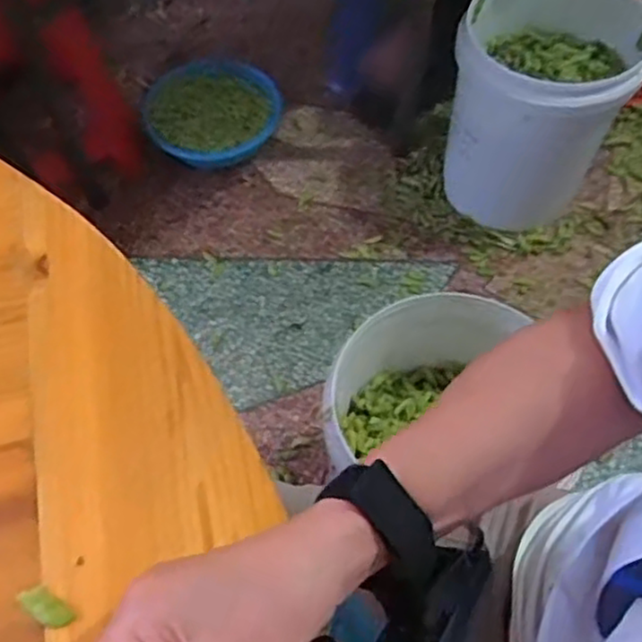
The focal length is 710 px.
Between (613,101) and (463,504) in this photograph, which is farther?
(613,101)

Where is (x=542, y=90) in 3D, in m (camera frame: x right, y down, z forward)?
(0.363, -0.378, 1.208)

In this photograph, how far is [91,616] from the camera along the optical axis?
0.34 meters

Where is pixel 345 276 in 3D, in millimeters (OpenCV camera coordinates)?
(47, -85, 1391)

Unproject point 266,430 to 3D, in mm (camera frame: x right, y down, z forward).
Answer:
(-93, 188, 1200)

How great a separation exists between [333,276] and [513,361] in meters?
1.04

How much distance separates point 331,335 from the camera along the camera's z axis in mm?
1318

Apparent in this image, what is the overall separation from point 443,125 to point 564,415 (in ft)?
4.39

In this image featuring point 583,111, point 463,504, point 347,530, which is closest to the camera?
point 347,530

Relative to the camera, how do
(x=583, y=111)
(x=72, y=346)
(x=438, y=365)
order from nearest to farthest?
1. (x=72, y=346)
2. (x=438, y=365)
3. (x=583, y=111)

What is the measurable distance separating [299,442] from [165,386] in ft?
2.62

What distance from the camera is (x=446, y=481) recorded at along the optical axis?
33.2 centimetres

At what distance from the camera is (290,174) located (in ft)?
5.03

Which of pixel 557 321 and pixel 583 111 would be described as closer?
pixel 557 321

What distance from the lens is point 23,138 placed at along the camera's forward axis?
3.975 ft

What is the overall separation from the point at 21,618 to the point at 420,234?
1.23 meters

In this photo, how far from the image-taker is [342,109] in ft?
5.32

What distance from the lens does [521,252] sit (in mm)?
1447

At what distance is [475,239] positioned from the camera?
1.47m

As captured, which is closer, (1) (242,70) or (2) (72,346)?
(2) (72,346)

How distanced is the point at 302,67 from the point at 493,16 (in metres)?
0.41

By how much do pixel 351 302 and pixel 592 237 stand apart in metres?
0.54

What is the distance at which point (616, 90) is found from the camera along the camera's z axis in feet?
3.98
